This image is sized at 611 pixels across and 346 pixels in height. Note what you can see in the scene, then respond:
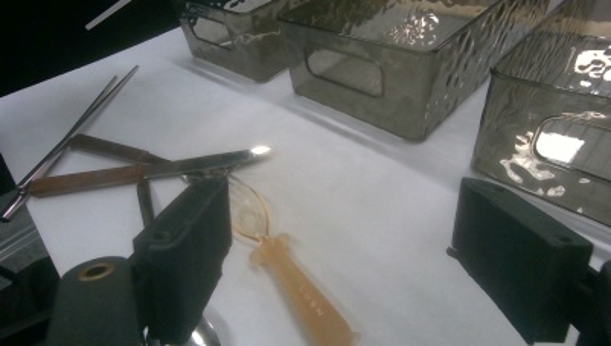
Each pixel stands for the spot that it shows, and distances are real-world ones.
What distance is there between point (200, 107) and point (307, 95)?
11.5 centimetres

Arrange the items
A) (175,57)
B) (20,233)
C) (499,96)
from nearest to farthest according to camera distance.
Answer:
(499,96) → (175,57) → (20,233)

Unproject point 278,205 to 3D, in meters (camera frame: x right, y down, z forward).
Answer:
(-0.020, 0.023, 0.239)

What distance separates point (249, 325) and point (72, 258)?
5.60 inches

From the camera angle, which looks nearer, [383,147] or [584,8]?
[383,147]

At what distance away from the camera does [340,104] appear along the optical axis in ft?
0.985

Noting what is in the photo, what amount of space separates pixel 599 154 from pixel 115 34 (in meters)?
0.867

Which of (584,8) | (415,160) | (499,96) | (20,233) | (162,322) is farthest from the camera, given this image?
(20,233)

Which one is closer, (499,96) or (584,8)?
(499,96)

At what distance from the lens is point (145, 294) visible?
0.212 feet

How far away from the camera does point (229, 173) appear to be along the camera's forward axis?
270 millimetres

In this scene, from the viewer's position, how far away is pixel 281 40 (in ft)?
1.180

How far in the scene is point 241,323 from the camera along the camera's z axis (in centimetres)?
18.1

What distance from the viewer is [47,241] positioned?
0.246m

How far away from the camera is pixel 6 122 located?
1.266 feet

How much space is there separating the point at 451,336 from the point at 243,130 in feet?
0.764

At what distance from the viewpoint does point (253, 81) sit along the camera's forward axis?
376 mm

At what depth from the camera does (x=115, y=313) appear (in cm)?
5.2

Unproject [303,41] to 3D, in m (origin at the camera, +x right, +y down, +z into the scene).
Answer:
(-0.001, -0.113, 0.284)

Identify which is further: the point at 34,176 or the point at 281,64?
the point at 281,64

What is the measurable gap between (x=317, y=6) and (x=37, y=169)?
0.305 metres

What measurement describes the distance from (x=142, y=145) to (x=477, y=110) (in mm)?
306

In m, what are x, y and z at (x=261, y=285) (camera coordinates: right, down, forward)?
(-0.026, 0.066, 0.195)
